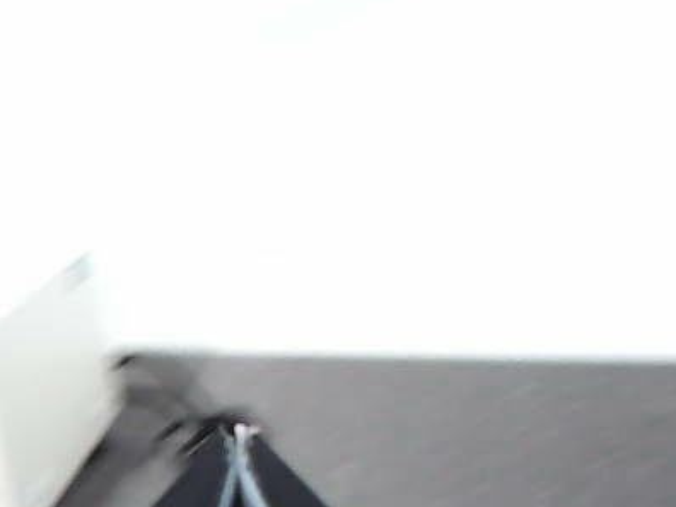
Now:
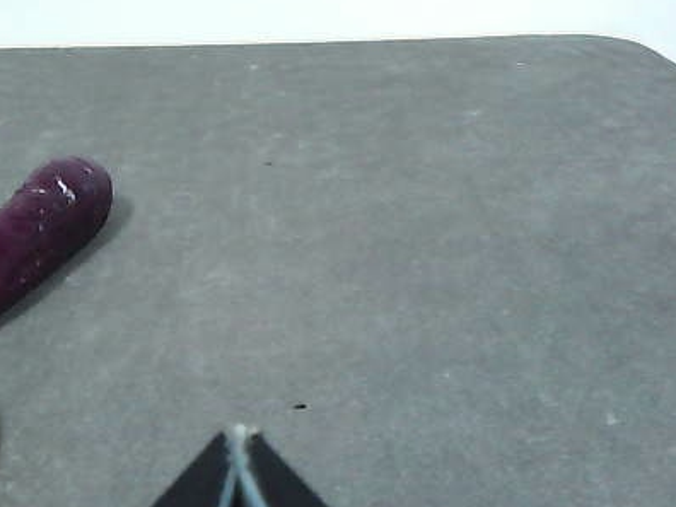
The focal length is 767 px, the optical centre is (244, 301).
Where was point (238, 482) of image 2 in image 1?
on the gripper
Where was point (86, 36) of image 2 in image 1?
[372, 348]
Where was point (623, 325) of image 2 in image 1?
out of view
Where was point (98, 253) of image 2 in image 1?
out of view
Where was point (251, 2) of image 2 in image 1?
[523, 328]
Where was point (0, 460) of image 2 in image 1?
out of view
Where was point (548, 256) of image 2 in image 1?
out of view
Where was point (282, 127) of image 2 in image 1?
[558, 481]
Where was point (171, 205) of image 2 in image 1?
out of view
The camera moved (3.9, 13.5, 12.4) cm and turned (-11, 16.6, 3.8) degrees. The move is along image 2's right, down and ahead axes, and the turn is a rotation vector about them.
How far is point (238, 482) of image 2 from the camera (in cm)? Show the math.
Same point in image 1: it moves with the camera, so can't triangulate
Estimated depth ≈ 10.9 cm
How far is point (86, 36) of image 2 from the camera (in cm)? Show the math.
Same point in image 1: (372, 348)
Lens distortion: small
Without the rotation = (372, 348) rotated by (11, -16.6, -3.8) degrees = (146, 198)
Disparity in y = 198 - 36 = 162 px
Pixels from centre = 198 - 301 = -103 px
Depth = (focal length * move down - pixels from centre * move ahead) / disparity = (767 * 13.5 - (-103) * 12.4) / 162 = (10354.5 - (-1277.2)) / 162 = 11631.7 / 162 = 71.8 cm
